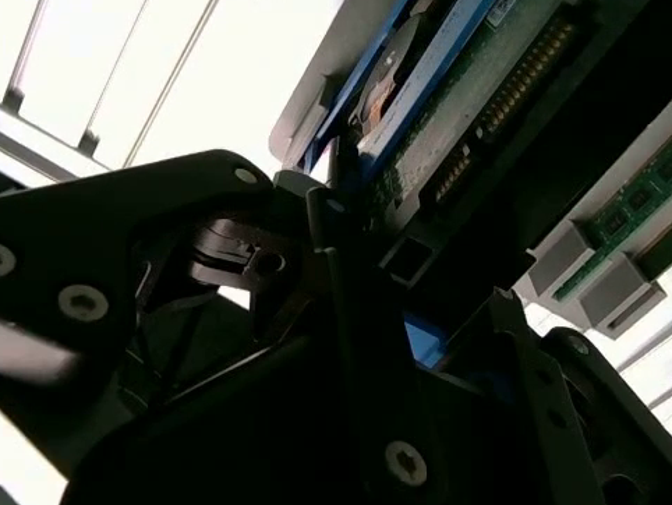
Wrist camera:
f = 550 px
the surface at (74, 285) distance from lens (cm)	7.0
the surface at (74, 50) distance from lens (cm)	25.1
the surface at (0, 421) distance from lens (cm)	6.5
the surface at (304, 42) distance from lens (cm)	24.3
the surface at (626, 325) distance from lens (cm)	27.8
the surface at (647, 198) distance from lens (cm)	24.5
